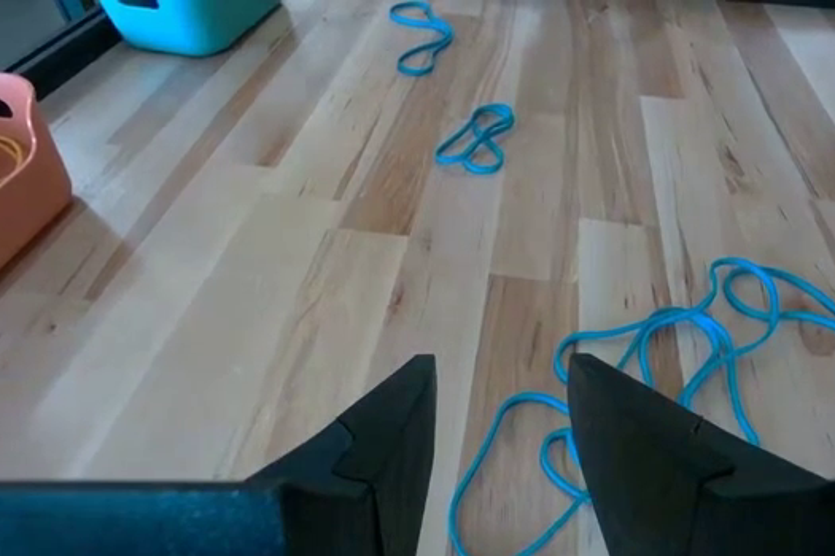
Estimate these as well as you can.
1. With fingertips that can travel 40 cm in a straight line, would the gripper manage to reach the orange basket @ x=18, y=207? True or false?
true
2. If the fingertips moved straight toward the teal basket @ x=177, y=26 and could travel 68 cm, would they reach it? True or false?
true
